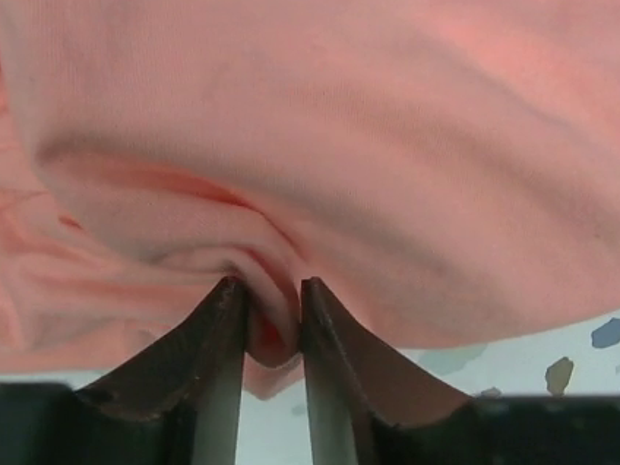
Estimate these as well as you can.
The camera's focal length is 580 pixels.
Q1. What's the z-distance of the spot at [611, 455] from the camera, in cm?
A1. 3 cm

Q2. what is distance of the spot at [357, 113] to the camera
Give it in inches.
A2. 5 in

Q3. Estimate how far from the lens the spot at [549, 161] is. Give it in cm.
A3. 15 cm

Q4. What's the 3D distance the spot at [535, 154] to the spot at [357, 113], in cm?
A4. 5 cm

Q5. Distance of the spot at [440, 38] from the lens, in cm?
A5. 14 cm

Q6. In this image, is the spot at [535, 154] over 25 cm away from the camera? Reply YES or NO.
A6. NO

